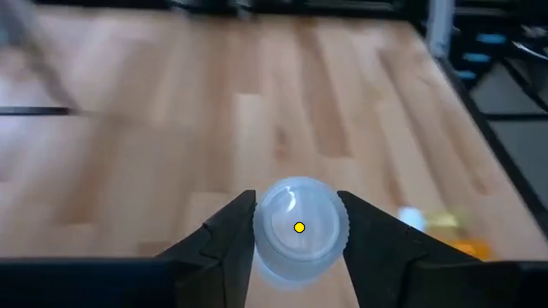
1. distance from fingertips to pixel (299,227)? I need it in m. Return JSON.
{"result_m": 0.021}
